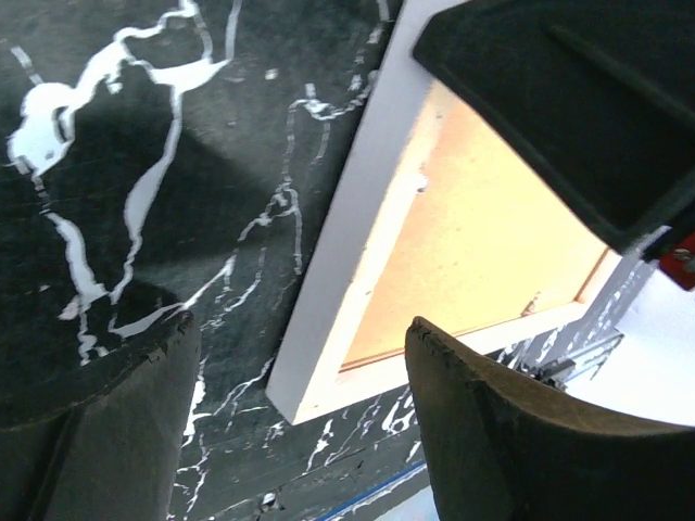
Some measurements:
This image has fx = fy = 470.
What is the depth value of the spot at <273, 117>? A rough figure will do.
~5 inches.
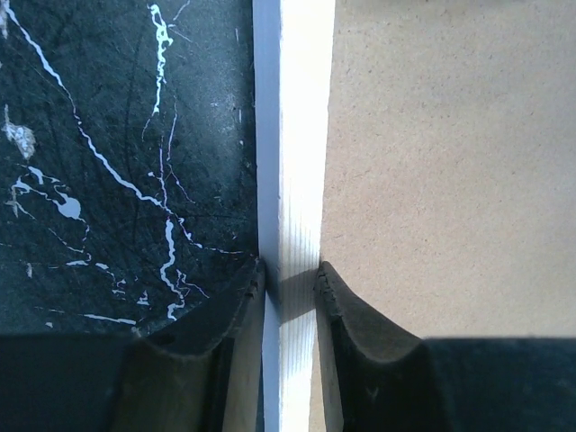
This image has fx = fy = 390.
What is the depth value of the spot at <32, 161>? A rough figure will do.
~4 inches.
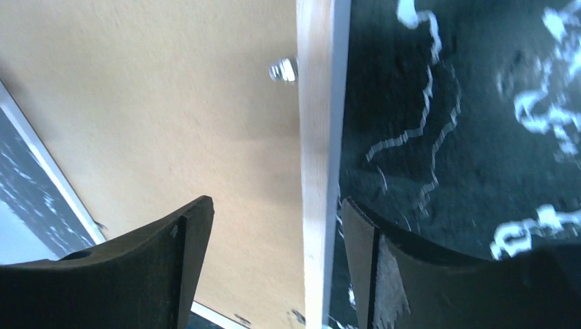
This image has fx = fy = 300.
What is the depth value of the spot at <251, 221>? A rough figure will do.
~9 inches.
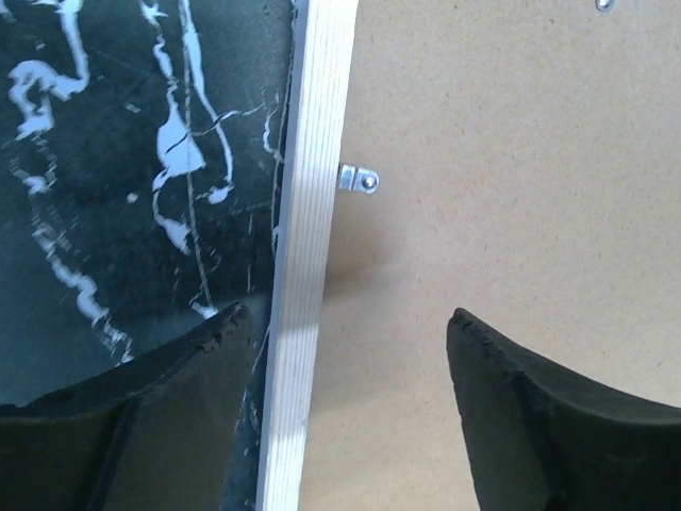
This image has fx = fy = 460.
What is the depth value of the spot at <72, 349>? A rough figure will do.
~7 inches.
